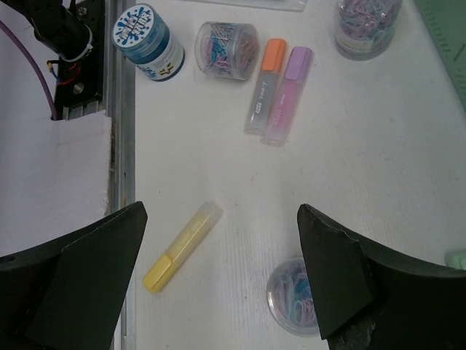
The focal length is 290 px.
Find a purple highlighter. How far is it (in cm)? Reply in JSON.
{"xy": [287, 98], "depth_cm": 30.9}
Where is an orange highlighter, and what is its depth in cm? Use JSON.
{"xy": [272, 62], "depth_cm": 32.3}
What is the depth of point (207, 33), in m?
0.322
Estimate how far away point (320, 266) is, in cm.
11.4
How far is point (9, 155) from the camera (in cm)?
47.0
